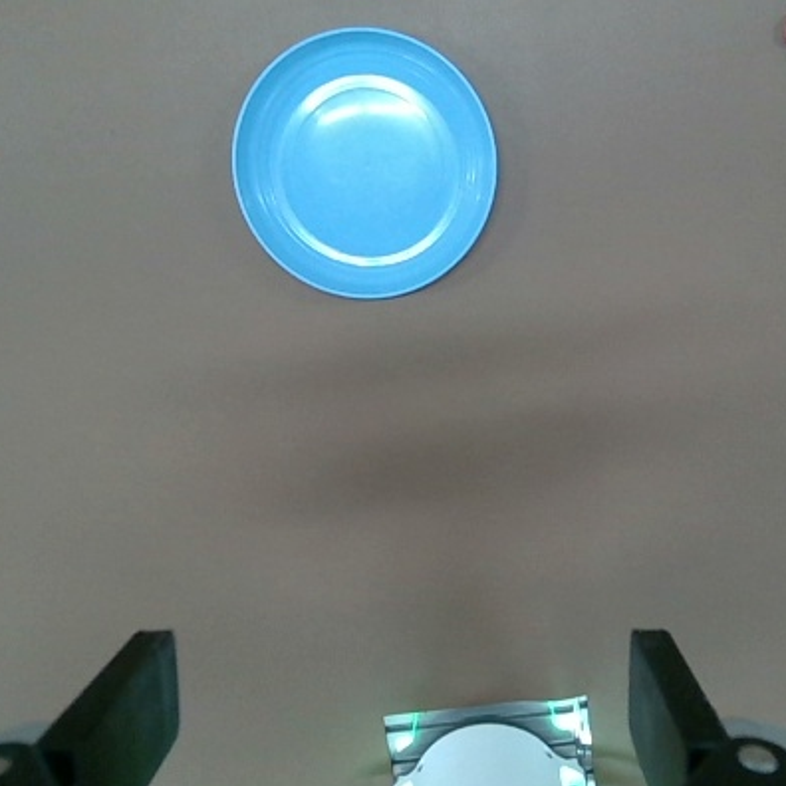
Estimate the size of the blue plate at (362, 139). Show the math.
Physical size ≈ 19.8 cm
Edges: (364, 28), (364, 296)
Size in pixels = 296 - 28 = 268 px
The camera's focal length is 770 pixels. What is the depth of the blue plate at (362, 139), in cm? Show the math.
Distance = focal length * physical size / size in pixels = 770 * 19.8 / 268 = 56.9 cm
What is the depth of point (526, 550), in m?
0.68
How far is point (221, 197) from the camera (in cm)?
60.1
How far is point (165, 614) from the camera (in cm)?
69.3
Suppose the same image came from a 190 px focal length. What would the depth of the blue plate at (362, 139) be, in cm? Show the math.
Distance = focal length * physical size / size in pixels = 190 * 19.8 / 268 = 14.0 cm
